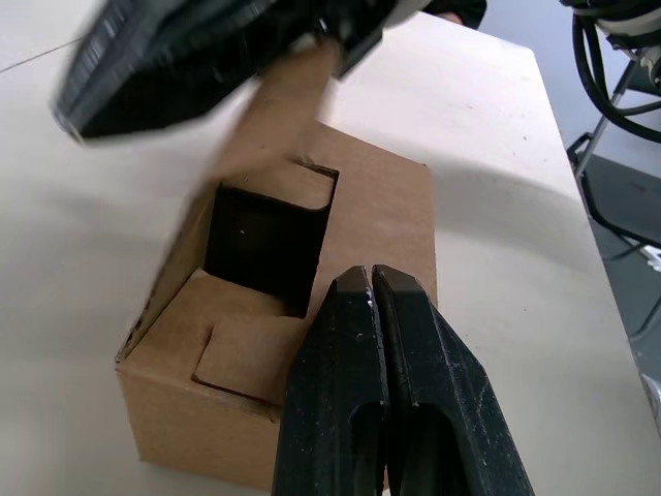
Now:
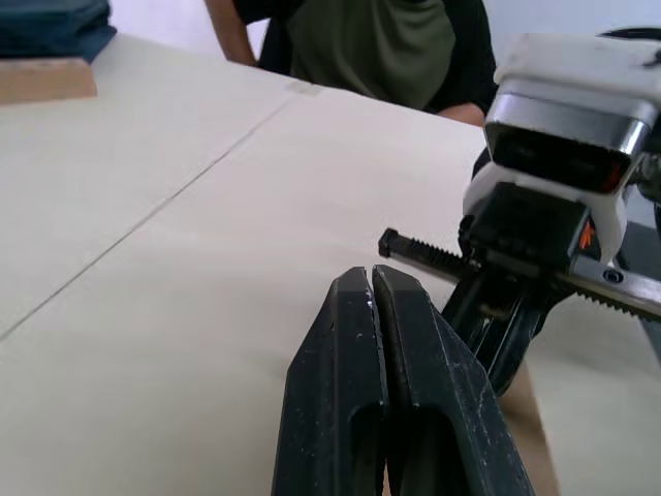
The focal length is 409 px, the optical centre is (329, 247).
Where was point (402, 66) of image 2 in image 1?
out of view
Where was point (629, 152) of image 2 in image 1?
out of view
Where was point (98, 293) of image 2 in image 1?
out of view
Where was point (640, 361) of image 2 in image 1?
[573, 242]
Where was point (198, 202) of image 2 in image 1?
hidden
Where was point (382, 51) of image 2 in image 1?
out of view
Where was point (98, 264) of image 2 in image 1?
out of view
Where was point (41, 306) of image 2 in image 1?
out of view
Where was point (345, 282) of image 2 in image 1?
on the gripper
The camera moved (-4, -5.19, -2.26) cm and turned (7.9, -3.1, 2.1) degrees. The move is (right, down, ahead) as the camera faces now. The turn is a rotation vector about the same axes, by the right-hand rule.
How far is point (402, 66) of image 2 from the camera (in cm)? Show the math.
Match in image 1: out of view, so can't triangulate
Estimated depth: about 89.2 cm
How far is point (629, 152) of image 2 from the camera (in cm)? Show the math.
Match in image 1: out of view, so can't triangulate
Estimated depth: about 11.3 cm
